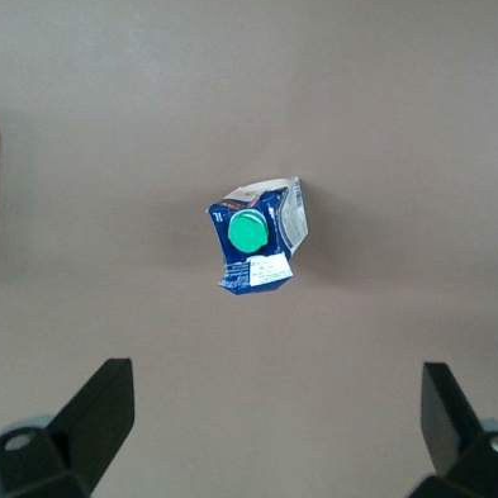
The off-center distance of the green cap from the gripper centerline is 1.6 in to the left.
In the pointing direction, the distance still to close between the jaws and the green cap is 9.7 in.
